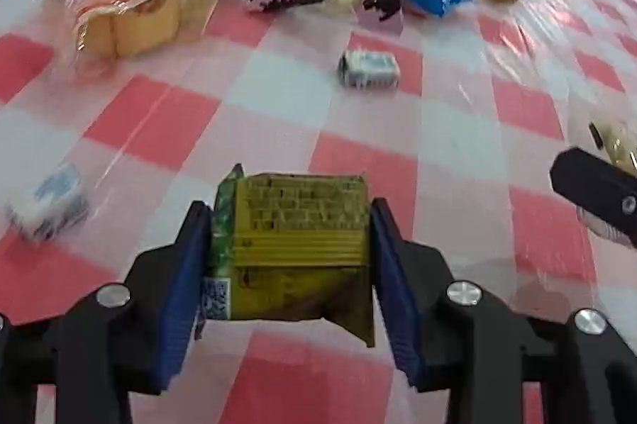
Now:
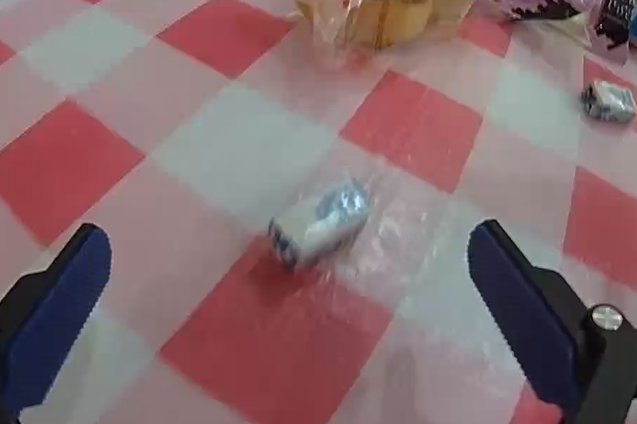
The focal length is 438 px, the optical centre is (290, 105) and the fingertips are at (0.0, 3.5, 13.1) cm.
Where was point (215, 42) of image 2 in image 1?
out of view
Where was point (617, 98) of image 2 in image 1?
[372, 64]
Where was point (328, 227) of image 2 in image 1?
[43, 205]
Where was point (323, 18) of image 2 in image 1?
[66, 40]
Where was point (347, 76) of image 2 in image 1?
[95, 86]
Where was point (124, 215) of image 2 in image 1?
out of view
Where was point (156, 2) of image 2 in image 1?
out of view
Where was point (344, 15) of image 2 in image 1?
[75, 34]
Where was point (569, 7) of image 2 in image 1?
out of view
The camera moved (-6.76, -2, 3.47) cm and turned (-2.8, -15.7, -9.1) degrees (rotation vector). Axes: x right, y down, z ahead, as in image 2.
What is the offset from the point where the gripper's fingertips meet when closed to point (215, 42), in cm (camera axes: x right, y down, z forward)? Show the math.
Same point in image 1: out of view, so can't triangulate
Depth by eye ~ 22.7 cm
Right of the camera = (x - centre x) * depth / focal length = (215 - 290) * 22.7 / 438 = -3.9 cm
Down from the camera = (y - centre y) * depth / focal length = (42 - 105) * 22.7 / 438 = -3.3 cm
Offset = (right, down, depth) - fingertips = (-3.9, -3.3, 22.7) - (0.0, 3.5, 13.1) = (-3.9, -6.8, 9.6) cm
Would closing now pinch that exact spot? no
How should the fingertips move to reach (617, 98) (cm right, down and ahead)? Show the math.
Same point in image 1: (372, 64)
Lens distortion: too large to triangulate
Depth by eye ~ 20.7 cm
Right of the camera ~ 19.4 cm
Down from the camera ~ -0.4 cm
Offset = (right, down, depth) - fingertips = (19.4, -0.4, 20.7) - (0.0, 3.5, 13.1) = (19.4, -3.9, 7.6) cm
Would closing now pinch that exact spot? no
